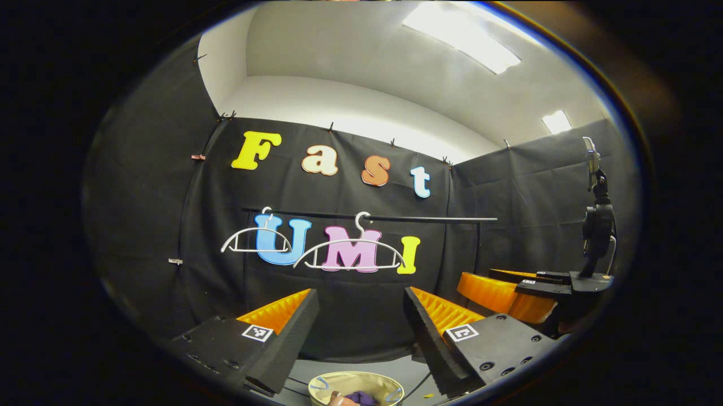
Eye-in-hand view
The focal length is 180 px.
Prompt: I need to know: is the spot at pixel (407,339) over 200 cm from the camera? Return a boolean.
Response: false

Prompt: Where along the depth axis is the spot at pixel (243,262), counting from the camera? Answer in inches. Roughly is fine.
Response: 24 in

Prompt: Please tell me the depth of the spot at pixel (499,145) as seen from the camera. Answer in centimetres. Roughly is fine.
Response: 231 cm

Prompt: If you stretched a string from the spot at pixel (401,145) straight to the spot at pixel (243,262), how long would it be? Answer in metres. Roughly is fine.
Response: 1.39 m

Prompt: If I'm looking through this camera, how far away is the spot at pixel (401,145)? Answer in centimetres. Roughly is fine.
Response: 137 cm

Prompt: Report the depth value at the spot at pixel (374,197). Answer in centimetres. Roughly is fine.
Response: 114 cm

